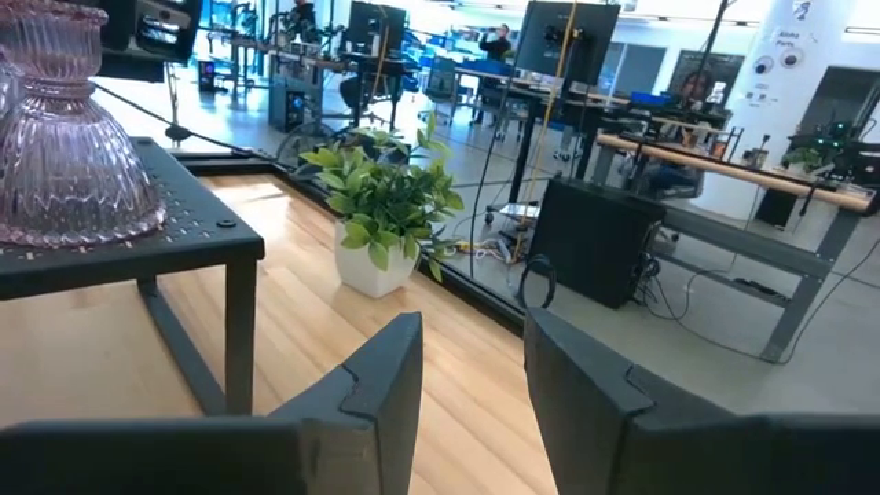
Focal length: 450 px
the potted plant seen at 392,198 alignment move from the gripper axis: 5.1 centimeters to the left and 4.3 centimeters down
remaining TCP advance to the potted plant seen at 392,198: 30.7 centimeters
